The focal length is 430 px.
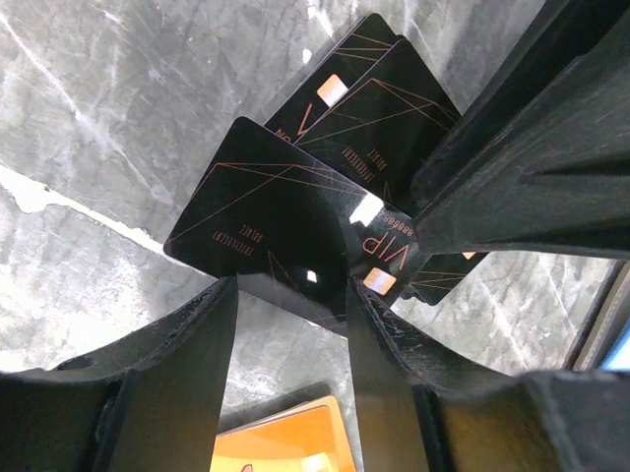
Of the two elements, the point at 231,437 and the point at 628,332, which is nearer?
the point at 231,437

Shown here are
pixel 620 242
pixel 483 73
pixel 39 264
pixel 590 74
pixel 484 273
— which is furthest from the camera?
pixel 484 273

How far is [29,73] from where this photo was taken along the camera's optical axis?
4.72 inches

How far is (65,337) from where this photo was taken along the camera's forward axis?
142 millimetres

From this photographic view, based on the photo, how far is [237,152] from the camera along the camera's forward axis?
0.135 m

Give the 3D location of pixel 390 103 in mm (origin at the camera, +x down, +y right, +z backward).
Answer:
(-44, 25, -143)

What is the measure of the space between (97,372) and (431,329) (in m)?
0.143

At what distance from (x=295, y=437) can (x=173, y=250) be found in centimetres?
9.0

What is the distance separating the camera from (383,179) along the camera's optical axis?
0.490 ft

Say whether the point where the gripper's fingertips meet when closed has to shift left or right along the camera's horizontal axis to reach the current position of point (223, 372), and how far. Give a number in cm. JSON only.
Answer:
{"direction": "left", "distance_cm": 1.9}

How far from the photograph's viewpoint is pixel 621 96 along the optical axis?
9.2cm

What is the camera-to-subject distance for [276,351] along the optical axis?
6.48 inches

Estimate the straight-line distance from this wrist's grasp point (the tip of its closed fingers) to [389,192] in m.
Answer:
0.049

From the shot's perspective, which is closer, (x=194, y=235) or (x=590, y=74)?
(x=590, y=74)

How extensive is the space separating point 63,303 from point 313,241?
0.283 feet

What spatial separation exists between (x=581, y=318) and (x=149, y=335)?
19.8 centimetres

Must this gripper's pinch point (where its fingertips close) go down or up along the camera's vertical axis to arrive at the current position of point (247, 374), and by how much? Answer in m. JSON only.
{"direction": "down", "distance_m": 0.035}

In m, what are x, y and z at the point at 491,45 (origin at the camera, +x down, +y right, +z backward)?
(-0.069, 0.064, -0.154)

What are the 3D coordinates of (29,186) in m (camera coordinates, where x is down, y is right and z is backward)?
(-0.015, -0.087, -0.127)

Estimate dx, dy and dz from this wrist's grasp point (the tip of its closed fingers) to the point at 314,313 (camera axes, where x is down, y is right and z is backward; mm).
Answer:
(11, 8, -11)

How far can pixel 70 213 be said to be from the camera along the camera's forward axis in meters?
0.132

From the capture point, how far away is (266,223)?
14.4 cm

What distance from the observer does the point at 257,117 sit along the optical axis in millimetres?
139

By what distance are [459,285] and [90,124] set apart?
0.149m

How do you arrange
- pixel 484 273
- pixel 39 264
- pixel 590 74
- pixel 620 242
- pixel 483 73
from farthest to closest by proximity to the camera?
pixel 484 273 → pixel 483 73 → pixel 39 264 → pixel 620 242 → pixel 590 74

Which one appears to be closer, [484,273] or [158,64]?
[158,64]

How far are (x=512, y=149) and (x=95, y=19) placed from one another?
0.120 metres
